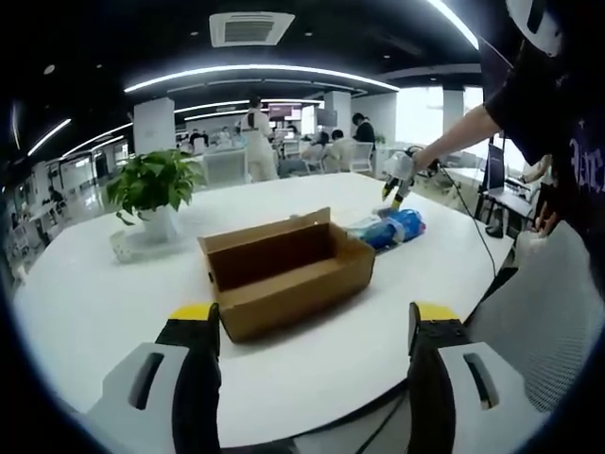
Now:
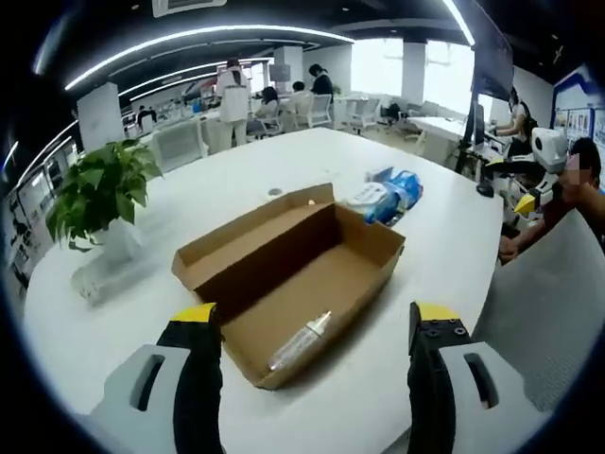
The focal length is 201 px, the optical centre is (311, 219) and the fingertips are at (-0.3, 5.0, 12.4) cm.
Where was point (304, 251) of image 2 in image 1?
[300, 255]
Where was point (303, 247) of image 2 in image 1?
[299, 251]
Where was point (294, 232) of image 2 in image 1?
[292, 237]
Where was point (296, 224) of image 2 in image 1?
[294, 231]
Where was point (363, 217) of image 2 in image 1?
[349, 235]
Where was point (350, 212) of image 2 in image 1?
[339, 230]
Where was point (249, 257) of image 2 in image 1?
[252, 246]
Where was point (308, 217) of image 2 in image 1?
[305, 228]
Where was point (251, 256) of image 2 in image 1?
[254, 246]
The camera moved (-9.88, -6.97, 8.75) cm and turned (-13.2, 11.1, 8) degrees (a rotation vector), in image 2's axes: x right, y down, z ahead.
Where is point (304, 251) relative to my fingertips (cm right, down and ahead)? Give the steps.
Match in image 1: (300, 255)
Lens distortion: small
With the camera's turn undone = (300, 255) rotated by (13.2, -11.1, -8) degrees = (262, 213)
Parallax in x = 262 − 304 = -42 px
Pixels from centre = 262 − 311 = -49 px
Depth = (focal length × move right − pixels from centre × move ahead) / parallax = (201 × (-9.88) − (-49) × 8.75) / (-42) = (-1985.88 − (-428.75)) / (-42) = -1557.13 / (-42) = 37.1 cm
Right of the camera = (x − centre x) × depth / focal length = (304 − 311) × 37.1 / 201 = -1.3 cm
Down from the camera = (y − centre y) × depth / focal length = (251 − 219) × 37.1 / 201 = 5.9 cm
Offset = (right, down, depth) − fingertips = (-1.3, 5.9, 37.1) − (-0.3, 5.0, 12.4) = (-1.0, 0.9, 24.7) cm
Between the fingers? no
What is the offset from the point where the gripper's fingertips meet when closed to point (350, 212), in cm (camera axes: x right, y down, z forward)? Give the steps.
Match in image 1: (339, 230)
Lens distortion: small
With the camera's turn undone = (339, 230) rotated by (13.2, -11.1, -8) degrees = (298, 182)
Parallax in x = 298 − 350 = -52 px
Pixels from centre = 298 − 311 = -13 px
Depth = (focal length × move right − pixels from centre × move ahead) / parallax = (201 × (-9.88) − (-13) × 8.75) / (-52) = (-1985.88 − (-113.75)) / (-52) = -1872.13 / (-52) = 36.0 cm
Right of the camera = (x − centre x) × depth / focal length = (350 − 311) × 36.0 / 201 = 7.0 cm
Down from the camera = (y − centre y) × depth / focal length = (212 − 219) × 36.0 / 201 = -1.3 cm
Offset = (right, down, depth) − fingertips = (7.0, -1.3, 36.0) − (-0.3, 5.0, 12.4) = (7.3, -6.3, 23.6) cm
Between the fingers? no
